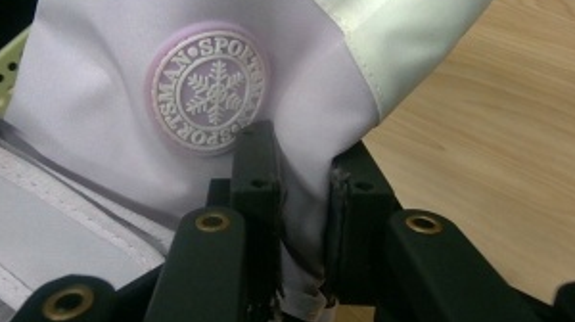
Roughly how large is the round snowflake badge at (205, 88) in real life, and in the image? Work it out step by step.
Actual size ~ 2.9 cm
Edges: (164, 130), (252, 42)
Size in pixels = sqrt((252 - 164)**2 + (130 - 42)**2) = 124 px
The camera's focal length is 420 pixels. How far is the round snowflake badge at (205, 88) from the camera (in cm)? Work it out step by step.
Depth = focal length * actual size / size in pixels = 420 * 2.9 / 124 = 9.8 cm
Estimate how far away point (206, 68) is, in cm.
9.4
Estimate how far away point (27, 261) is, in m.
0.082
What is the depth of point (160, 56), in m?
0.091
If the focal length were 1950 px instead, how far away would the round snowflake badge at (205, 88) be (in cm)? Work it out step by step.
Depth = focal length * actual size / size in pixels = 1950 * 2.9 / 124 = 45.6 cm
